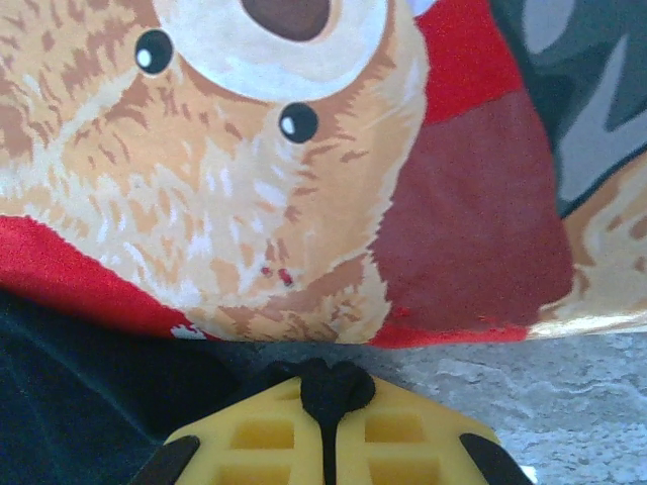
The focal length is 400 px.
Input: Which of the two, the surface at (93, 409) or the surface at (257, 132), is further from the camera? Return JSON.
Output: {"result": "surface at (93, 409)"}
Input: Which of the two, the surface at (97, 46) or the surface at (536, 16), is further from the camera? Return JSON.
Output: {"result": "surface at (97, 46)"}
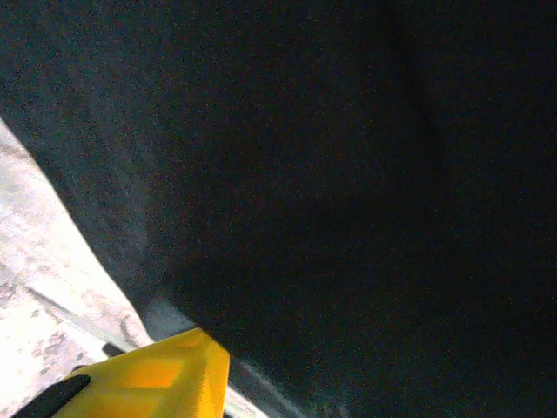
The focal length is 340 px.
Input: Which of the two, the surface at (534, 122) or the surface at (244, 361), is further from the camera? Return JSON.
Output: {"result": "surface at (244, 361)"}
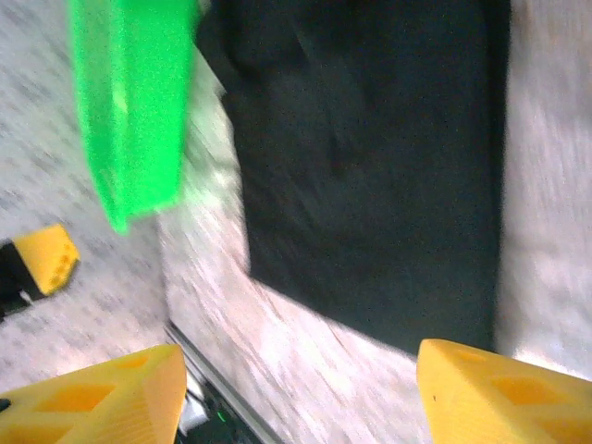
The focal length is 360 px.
Input: Which of the two, the surface at (312, 370) or the surface at (579, 165), is further from the camera? Return JSON.
Output: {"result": "surface at (312, 370)"}
